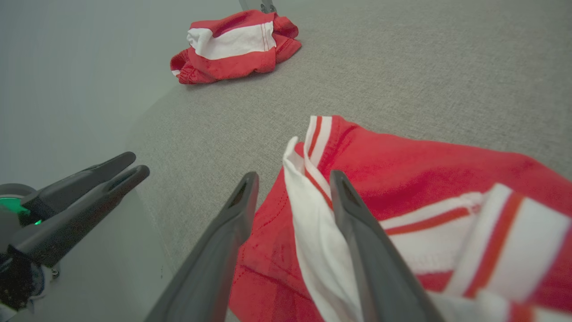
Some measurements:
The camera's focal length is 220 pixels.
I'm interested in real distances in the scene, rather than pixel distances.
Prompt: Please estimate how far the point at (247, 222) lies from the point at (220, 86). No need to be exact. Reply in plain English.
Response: approx 288 mm

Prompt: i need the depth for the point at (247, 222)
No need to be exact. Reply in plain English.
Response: Looks like 88 mm.

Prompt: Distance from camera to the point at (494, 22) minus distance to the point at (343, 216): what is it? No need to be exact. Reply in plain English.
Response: 130 mm farther.

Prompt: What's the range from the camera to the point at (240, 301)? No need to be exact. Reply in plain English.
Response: Roughly 140 mm from the viewpoint.

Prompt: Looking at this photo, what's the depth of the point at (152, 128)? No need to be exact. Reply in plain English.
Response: It's roughly 347 mm from the lens.

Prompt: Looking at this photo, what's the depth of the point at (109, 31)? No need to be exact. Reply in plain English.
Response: It's roughly 538 mm from the lens.

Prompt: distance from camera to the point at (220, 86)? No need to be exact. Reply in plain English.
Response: It's roughly 329 mm from the lens.

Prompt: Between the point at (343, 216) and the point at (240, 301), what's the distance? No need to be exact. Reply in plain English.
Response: Approximately 103 mm.

